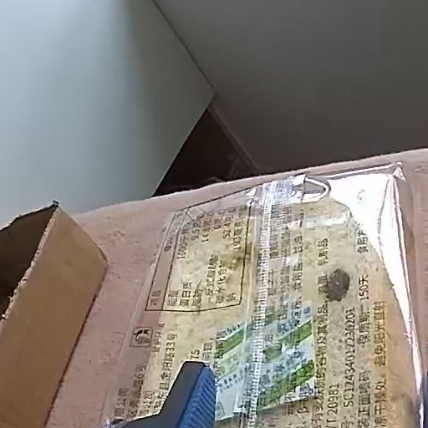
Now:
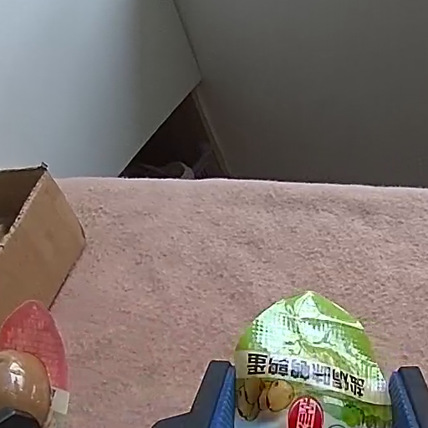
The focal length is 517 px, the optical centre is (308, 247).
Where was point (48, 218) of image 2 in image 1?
[66, 248]
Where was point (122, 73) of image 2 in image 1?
[134, 104]
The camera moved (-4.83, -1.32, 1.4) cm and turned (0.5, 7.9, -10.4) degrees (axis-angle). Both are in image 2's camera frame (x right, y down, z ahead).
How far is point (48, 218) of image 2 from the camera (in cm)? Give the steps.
Same point in image 1: (66, 248)
Lens distortion: too large to triangulate
Estimated depth ≈ 30.0 cm
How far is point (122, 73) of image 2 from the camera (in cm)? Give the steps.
Same point in image 1: (134, 104)
Lens distortion: too large to triangulate
Estimated depth ≈ 64.5 cm
